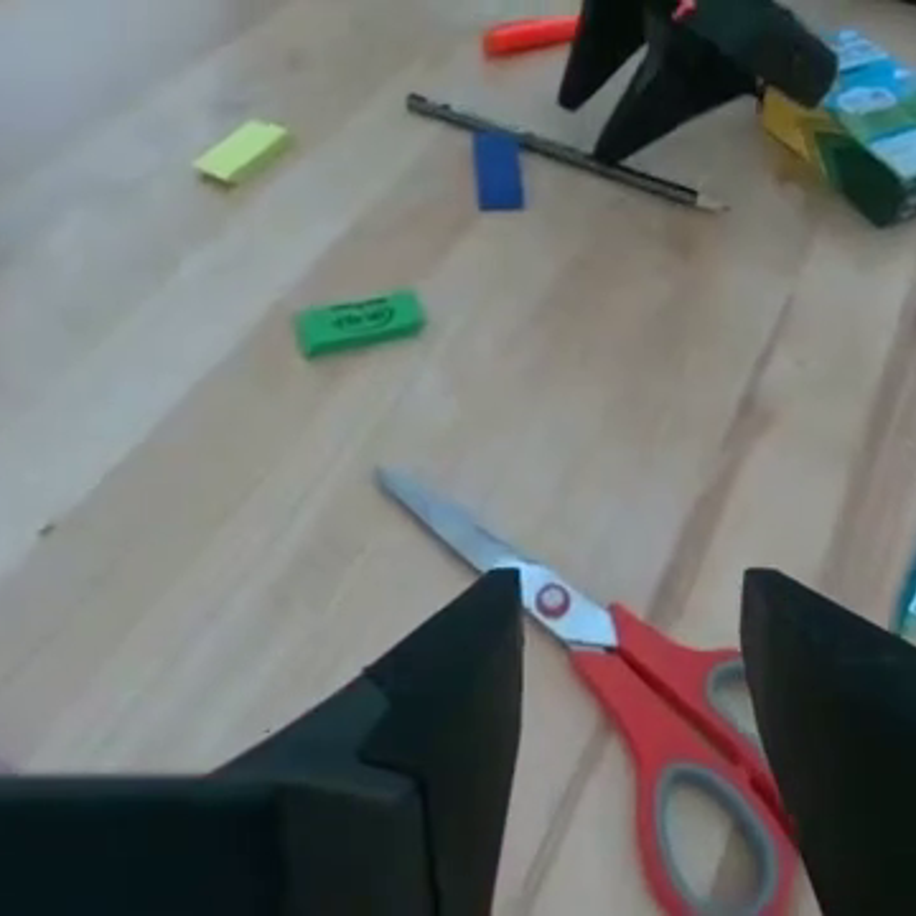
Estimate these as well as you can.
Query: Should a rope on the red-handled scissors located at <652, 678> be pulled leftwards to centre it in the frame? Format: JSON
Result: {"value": "yes"}
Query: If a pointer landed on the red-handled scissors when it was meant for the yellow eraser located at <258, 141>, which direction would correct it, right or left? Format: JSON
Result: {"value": "left"}
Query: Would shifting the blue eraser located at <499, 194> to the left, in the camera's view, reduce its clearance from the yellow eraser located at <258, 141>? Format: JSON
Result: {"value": "yes"}
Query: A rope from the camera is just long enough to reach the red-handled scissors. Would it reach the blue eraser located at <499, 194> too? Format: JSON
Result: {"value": "no"}
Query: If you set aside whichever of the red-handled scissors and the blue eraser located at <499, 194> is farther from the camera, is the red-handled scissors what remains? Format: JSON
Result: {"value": "yes"}
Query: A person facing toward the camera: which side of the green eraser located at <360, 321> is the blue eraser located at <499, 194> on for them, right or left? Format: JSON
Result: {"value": "left"}
